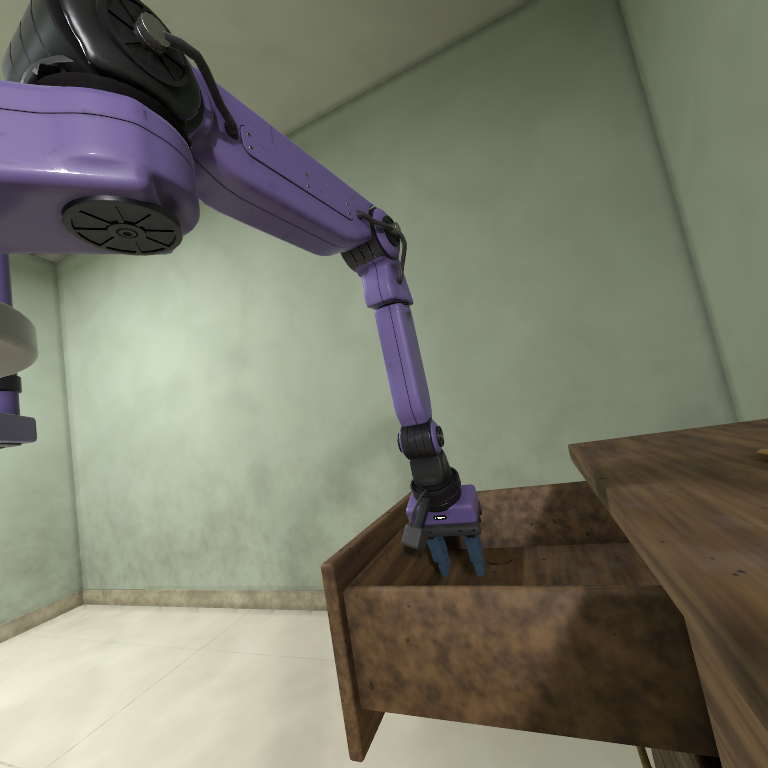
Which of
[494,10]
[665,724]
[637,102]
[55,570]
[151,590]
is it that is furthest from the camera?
[55,570]

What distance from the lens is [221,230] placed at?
2204 mm

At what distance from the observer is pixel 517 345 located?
154.7 centimetres

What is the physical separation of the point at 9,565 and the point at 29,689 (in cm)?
103.7

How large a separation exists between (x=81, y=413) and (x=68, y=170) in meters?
3.264

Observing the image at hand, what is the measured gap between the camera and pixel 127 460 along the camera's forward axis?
244.8cm

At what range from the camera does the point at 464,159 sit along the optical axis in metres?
1.662

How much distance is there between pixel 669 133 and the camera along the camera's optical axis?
1298 mm

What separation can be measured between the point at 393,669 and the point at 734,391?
59.65 inches

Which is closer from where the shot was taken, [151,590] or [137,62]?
[137,62]

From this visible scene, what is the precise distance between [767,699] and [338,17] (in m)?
2.186

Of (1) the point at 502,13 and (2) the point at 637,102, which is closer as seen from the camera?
(2) the point at 637,102

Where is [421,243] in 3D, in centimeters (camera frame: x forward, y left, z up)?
(172.4, -18.1, 67.7)

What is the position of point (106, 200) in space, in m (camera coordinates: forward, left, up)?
(0.182, 0.141, 0.093)

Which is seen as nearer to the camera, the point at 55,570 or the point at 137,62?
the point at 137,62

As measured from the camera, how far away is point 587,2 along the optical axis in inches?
58.80

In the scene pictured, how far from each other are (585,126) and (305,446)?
1.934 metres

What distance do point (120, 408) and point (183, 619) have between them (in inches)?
56.55

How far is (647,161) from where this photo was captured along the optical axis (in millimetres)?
1395

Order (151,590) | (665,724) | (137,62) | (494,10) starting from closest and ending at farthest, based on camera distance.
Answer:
(137,62)
(665,724)
(494,10)
(151,590)

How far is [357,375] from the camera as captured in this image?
5.991 feet

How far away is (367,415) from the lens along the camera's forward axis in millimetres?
1798

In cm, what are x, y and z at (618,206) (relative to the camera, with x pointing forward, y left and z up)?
(142.6, -93.5, 70.8)
